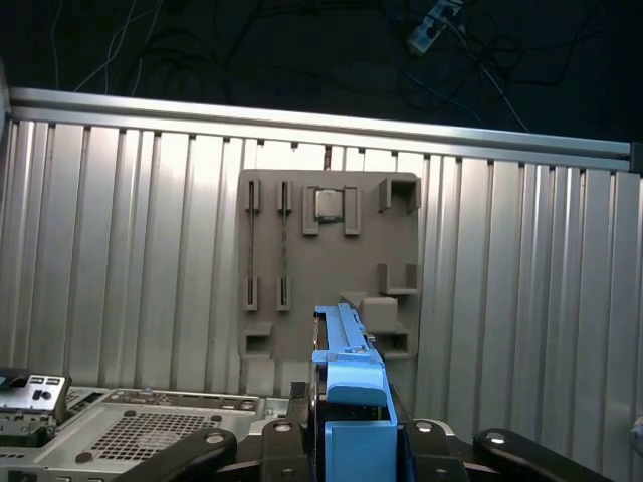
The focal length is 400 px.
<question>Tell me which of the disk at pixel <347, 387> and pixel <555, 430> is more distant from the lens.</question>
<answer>Pixel <555, 430>.</answer>
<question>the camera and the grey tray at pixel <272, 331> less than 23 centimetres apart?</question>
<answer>No.</answer>
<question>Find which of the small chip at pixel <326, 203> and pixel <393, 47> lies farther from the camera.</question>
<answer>Pixel <393, 47>.</answer>
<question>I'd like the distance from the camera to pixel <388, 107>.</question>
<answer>131.2 centimetres.</answer>
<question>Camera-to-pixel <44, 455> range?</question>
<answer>28.9 centimetres.</answer>
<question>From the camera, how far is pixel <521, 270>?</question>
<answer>47.8 centimetres.</answer>
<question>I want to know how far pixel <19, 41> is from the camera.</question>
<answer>125.8 centimetres.</answer>
